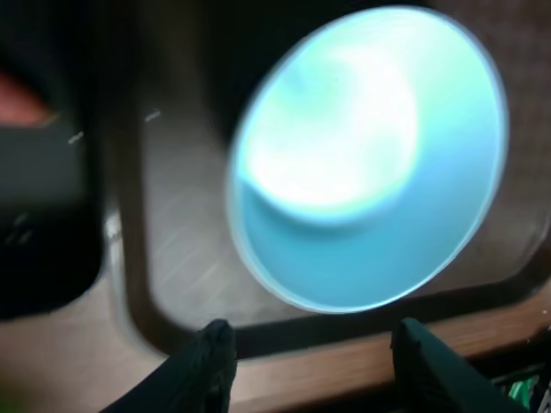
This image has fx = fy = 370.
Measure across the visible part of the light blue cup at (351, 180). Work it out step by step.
Actual size ≈ 11.7 cm
Opposite edges: (270, 289), (464, 30)
Size in pixels = √((464 − 270)² + (289 − 30)²) = 324 px
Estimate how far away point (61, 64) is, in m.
0.13
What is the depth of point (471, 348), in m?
0.30
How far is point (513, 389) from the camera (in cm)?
30.6
